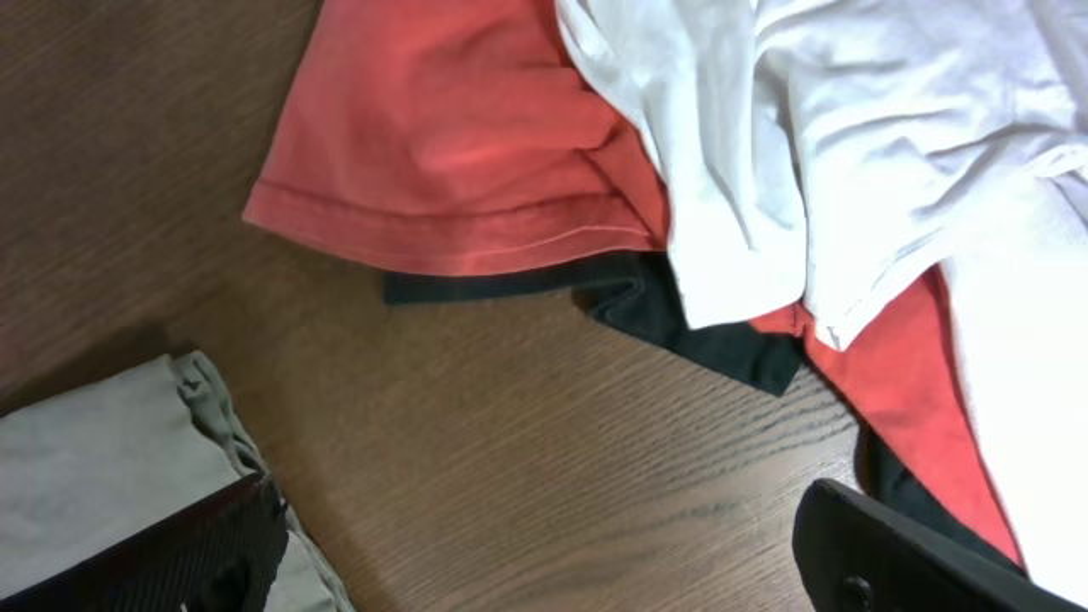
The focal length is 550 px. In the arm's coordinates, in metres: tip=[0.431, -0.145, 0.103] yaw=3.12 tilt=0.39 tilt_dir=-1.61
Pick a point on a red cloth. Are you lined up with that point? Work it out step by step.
Red cloth: pixel (459, 167)
Going straight down, the gripper lands at: (537, 385)
Error right in the image ≈ -0.029 m
Error up in the image ≈ 0.079 m
Image right, in the arm's axes = (cos(yaw), sin(yaw)) = (cos(3.12), sin(3.12)) = (-1.000, 0.022)
Image up, in the arm's axes = (-sin(yaw), cos(yaw)) = (-0.022, -1.000)
Move = error right * image right + error up * image up = -0.029 * (-1.000, 0.022) + 0.079 * (-0.022, -1.000) = (0.027, -0.080) m
Goal = tip + move = (0.431, -0.145) + (0.027, -0.080) = (0.458, -0.225) m
Distance to move = sqrt(0.027^2 + (-0.080)^2) = 0.084 m
Lined up (within 0.02 m)? 0.084 >= 0.02, so no
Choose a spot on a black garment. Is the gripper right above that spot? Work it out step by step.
Black garment: pixel (624, 283)
Going straight down, the gripper lands at: (537, 385)
Error right in the image ≈ 0.029 m
Error up in the image ≈ 0.039 m
Image right, in the arm's axes = (cos(yaw), sin(yaw)) = (cos(3.12), sin(3.12)) = (-1.000, 0.022)
Image up, in the arm's axes = (-sin(yaw), cos(yaw)) = (-0.022, -1.000)
Move = error right * image right + error up * image up = 0.029 * (-1.000, 0.022) + 0.039 * (-0.022, -1.000) = (-0.030, -0.038) m
Goal = tip + move = (0.431, -0.145) + (-0.030, -0.038) = (0.401, -0.183) m
Distance to move = sqrt((-0.030)^2 + (-0.038)^2) = 0.048 m
Lined up (within 0.02 m)? 0.048 >= 0.02, so no
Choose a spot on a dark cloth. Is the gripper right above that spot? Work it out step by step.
Dark cloth: pixel (893, 485)
Going straight down, the gripper lands at: (537, 385)
Error right in the image ≈ 0.134 m
Error up in the image ≈ -0.037 m
Image right, in the arm's axes = (cos(yaw), sin(yaw)) = (cos(3.12), sin(3.12)) = (-1.000, 0.022)
Image up, in the arm's axes = (-sin(yaw), cos(yaw)) = (-0.022, -1.000)
Move = error right * image right + error up * image up = 0.134 * (-1.000, 0.022) + (-0.037) * (-0.022, -1.000) = (-0.133, 0.040) m
Goal = tip + move = (0.431, -0.145) + (-0.133, 0.040) = (0.298, -0.105) m
Distance to move = sqrt((-0.133)^2 + 0.040^2) = 0.139 m
Lined up (within 0.02 m)? 0.139 >= 0.02, so no
